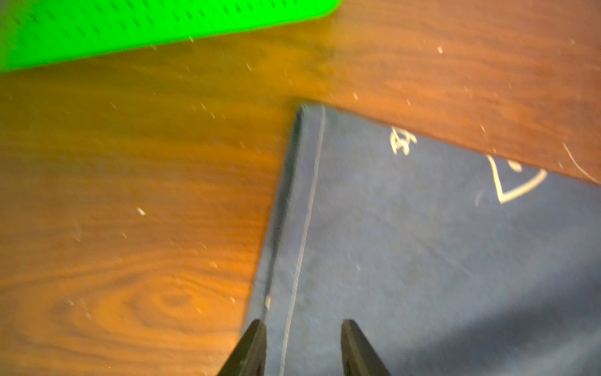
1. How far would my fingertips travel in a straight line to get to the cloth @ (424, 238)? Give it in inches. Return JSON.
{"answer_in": 5.3}
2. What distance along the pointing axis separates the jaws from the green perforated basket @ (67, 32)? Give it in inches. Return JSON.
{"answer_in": 3.7}
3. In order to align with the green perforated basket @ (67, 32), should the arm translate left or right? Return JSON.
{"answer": "left"}
